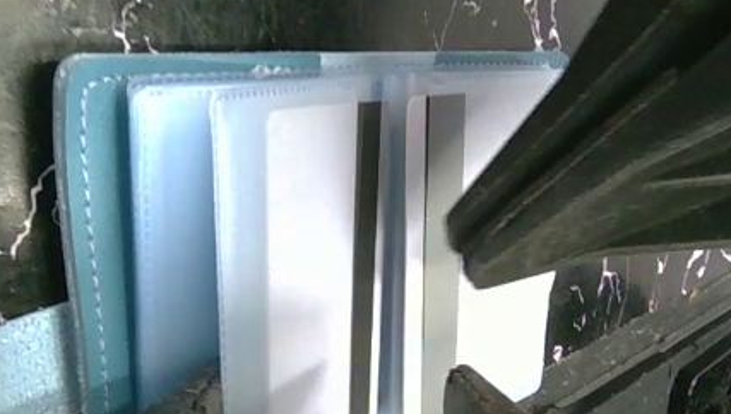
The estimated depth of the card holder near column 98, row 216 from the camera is 0.12 m.
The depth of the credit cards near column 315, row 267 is 0.16 m.
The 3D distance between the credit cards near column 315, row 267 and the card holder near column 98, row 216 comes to 0.05 m.
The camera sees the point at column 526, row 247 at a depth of 0.14 m.
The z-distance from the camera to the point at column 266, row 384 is 0.15 m.
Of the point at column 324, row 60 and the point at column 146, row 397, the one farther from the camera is the point at column 324, row 60.
